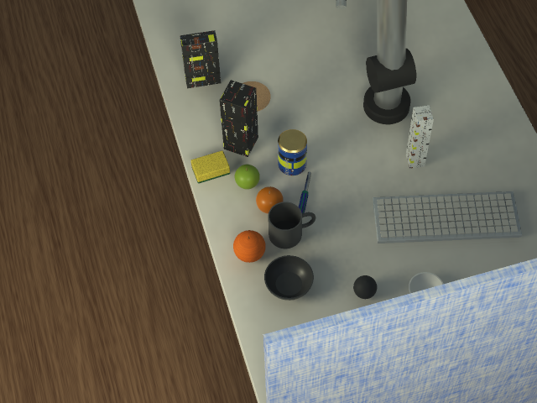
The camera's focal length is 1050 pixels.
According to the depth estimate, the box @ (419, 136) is 261 cm from the camera.
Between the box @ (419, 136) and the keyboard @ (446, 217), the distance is 22 cm.
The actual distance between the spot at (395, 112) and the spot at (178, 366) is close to 109 cm.
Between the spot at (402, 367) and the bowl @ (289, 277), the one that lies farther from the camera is the bowl @ (289, 277).
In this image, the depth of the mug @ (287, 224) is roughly 264 cm.
